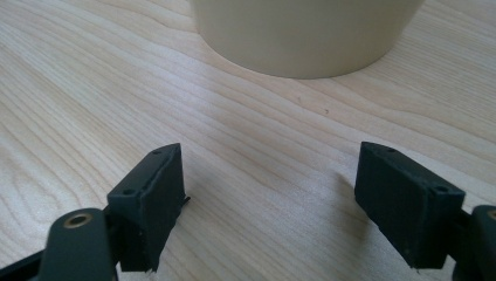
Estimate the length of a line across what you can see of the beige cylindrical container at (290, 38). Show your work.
True span ~ 10.4 cm
Edge pixels: (205, 39), (395, 39)
Span in pixels = 395 - 205 = 190 px
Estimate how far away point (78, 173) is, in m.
0.11
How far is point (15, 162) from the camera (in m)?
0.11
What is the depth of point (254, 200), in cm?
10.4
